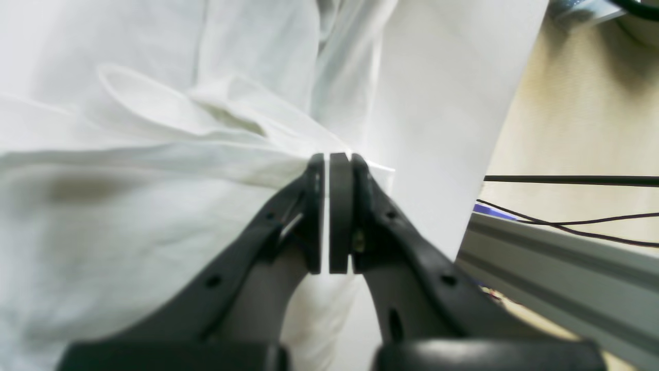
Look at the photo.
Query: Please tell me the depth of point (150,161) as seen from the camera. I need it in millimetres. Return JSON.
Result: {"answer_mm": 142}
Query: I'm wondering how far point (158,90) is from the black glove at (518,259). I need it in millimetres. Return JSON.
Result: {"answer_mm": null}
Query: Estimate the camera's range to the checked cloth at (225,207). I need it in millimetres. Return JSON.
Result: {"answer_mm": null}
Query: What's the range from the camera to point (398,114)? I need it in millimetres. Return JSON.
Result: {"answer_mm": 169}
